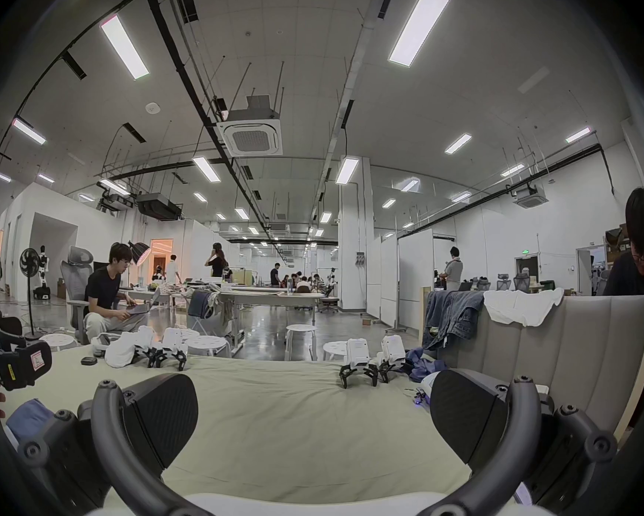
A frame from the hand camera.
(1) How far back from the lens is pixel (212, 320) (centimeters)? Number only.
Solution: 230.9
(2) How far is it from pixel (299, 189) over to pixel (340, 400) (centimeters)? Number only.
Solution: 766.2
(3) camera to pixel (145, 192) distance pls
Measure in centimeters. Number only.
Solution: 553.4
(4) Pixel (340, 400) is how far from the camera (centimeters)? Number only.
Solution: 61.7
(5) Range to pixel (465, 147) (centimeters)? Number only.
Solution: 510.5
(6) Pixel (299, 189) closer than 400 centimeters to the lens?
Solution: No
